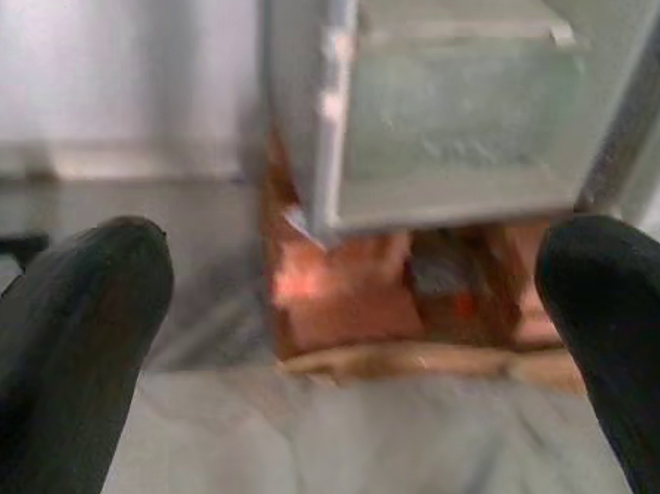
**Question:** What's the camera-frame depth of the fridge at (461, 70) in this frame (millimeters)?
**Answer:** 850 millimeters

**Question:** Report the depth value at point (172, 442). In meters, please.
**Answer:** 0.868 meters

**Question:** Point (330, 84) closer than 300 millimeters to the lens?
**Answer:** Nope

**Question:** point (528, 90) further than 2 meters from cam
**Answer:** Nope

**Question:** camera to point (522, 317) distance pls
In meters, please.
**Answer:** 0.926 meters

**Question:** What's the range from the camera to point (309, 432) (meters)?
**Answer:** 0.894 meters

